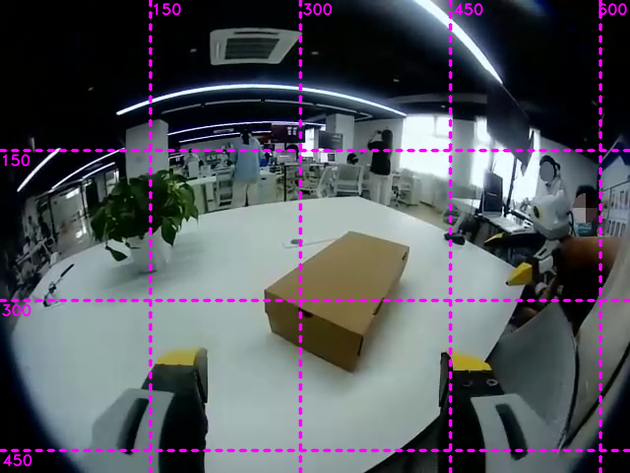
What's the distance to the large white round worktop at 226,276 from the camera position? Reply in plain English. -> That's 48.3 cm.
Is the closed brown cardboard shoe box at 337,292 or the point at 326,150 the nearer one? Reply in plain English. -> The closer one is the closed brown cardboard shoe box at 337,292.
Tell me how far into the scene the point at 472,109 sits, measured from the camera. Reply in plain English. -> Its depth is about 280.0 cm.
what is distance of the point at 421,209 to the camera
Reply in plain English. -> Roughly 424.6 cm from the viewpoint.
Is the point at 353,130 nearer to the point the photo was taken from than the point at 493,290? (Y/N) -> N
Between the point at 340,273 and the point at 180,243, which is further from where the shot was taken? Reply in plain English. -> The point at 180,243, it's more distant.
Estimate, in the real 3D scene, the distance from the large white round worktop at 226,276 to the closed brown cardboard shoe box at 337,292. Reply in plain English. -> Close to 32.3 cm.
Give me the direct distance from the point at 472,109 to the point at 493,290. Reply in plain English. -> That's roughly 494.8 cm.
